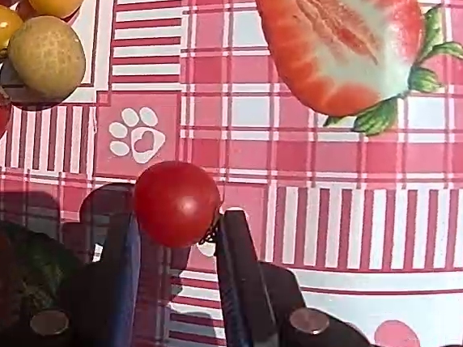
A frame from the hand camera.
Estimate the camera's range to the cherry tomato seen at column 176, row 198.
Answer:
The camera is 11.7cm from the cherry tomato seen at column 176, row 198.
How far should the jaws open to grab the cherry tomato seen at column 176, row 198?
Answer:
2.1cm or so.
